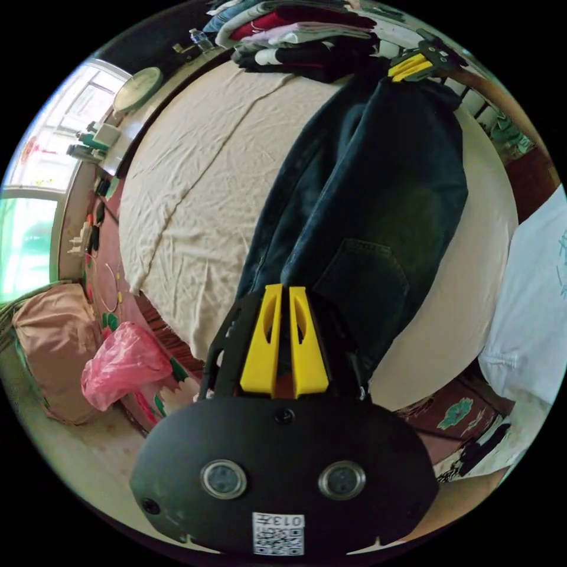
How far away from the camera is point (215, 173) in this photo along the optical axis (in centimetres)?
29.3

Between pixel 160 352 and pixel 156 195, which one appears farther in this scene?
pixel 160 352

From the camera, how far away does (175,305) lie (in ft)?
1.130

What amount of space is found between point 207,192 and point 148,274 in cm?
27.0

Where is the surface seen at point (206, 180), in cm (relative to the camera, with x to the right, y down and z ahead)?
(-17.5, -23.6, 29.9)

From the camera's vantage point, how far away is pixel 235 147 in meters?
0.280

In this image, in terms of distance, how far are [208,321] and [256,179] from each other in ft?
0.986

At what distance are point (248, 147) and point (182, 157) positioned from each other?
19.9 centimetres

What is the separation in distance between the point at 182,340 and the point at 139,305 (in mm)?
205

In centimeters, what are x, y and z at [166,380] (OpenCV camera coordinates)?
(-50.9, 39.8, 53.6)

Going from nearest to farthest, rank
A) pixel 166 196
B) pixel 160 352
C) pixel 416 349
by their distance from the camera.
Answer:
pixel 416 349, pixel 166 196, pixel 160 352

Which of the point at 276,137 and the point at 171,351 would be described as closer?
the point at 276,137

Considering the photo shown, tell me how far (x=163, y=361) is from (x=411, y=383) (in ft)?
2.451

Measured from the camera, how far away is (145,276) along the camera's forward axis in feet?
1.183

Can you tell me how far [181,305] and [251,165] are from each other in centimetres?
34.0

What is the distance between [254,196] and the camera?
0.283m

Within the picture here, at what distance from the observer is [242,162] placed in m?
0.280

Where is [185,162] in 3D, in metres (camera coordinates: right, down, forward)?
(-0.254, -0.319, 0.305)

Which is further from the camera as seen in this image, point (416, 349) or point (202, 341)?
point (202, 341)

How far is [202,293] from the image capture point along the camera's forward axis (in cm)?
32.0

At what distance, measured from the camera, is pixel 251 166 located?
27.8 centimetres

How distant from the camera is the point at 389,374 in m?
0.245

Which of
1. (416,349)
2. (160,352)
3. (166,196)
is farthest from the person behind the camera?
(160,352)
